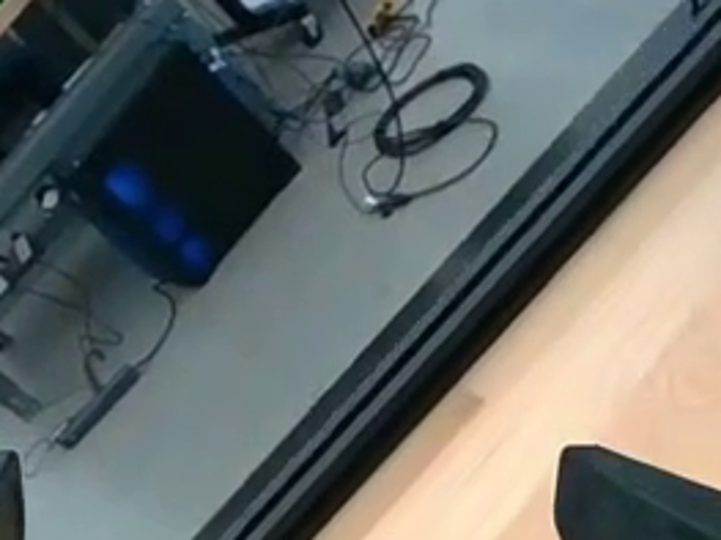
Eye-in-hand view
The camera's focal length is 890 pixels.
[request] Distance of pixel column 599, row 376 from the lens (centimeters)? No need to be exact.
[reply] 33cm.
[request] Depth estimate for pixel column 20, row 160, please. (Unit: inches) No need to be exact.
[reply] About 93in.
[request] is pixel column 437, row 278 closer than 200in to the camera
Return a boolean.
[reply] true
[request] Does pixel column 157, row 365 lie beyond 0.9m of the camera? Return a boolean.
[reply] true
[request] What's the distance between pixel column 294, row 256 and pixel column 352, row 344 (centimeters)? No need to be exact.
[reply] My estimate is 46cm.
